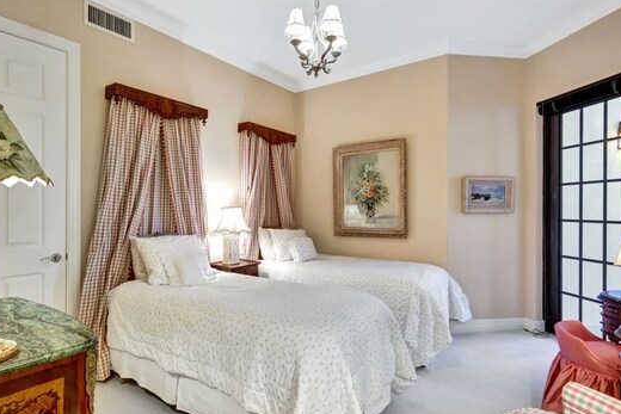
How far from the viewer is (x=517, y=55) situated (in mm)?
4249

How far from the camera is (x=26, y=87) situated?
248cm

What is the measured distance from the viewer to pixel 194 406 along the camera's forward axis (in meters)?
2.16

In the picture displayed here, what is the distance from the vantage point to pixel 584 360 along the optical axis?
86.6 inches

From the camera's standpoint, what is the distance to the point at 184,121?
350cm

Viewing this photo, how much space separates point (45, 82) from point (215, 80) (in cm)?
177

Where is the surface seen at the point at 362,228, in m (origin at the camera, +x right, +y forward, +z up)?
(0.68, 4.67, -0.29)

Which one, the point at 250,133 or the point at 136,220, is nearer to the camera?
the point at 136,220

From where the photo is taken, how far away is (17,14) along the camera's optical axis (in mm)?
2459

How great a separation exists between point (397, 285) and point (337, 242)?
5.73ft

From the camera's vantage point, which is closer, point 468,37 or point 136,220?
point 136,220

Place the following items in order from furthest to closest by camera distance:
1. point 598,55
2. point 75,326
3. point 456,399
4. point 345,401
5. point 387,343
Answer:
1. point 598,55
2. point 456,399
3. point 387,343
4. point 345,401
5. point 75,326

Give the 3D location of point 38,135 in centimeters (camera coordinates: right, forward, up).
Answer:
(-204, 253, 54)

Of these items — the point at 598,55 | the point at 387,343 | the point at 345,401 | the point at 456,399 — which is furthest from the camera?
the point at 598,55

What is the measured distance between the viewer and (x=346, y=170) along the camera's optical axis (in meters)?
4.82

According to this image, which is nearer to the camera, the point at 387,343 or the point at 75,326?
the point at 75,326

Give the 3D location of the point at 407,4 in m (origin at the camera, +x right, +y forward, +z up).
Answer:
(0.89, 3.31, 1.87)

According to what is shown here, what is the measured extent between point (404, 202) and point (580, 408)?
3.08 meters

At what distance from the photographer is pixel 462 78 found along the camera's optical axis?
416 centimetres

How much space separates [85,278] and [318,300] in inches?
75.2

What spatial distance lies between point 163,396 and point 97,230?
1.42m

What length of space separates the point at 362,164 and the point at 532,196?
1990 millimetres

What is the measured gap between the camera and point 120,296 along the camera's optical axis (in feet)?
8.72
